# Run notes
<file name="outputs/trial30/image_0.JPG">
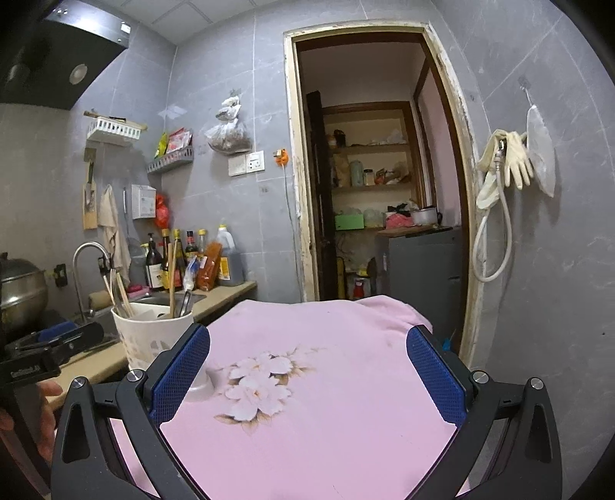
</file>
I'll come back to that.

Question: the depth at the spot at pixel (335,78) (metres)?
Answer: approx. 1.72 m

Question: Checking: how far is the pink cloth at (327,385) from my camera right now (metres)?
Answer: approx. 0.31 m

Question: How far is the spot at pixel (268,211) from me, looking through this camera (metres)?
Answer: approx. 0.95 m

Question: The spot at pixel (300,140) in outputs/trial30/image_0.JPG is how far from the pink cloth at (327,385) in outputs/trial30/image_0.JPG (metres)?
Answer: approx. 0.88 m

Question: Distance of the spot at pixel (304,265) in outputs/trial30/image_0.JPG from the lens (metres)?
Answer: approx. 0.96 m

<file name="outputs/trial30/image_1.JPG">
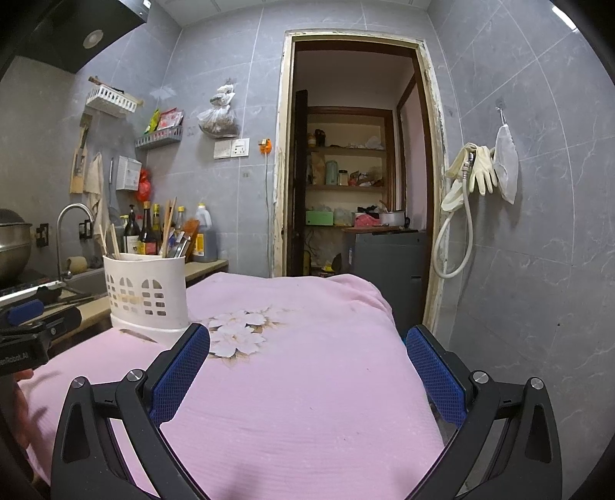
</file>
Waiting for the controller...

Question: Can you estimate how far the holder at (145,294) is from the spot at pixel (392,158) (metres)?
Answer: approx. 2.25 m

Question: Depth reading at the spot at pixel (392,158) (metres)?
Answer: approx. 2.01 m

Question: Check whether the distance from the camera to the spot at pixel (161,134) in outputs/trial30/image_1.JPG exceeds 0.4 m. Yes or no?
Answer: yes

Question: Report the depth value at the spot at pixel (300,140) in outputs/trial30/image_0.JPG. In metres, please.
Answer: approx. 0.89 m

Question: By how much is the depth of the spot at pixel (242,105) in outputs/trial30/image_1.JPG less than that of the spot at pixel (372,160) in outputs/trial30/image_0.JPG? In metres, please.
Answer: 1.14 m

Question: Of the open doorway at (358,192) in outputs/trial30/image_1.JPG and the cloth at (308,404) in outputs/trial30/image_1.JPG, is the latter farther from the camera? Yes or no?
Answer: no

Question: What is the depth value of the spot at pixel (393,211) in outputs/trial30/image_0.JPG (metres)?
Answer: approx. 2.00 m

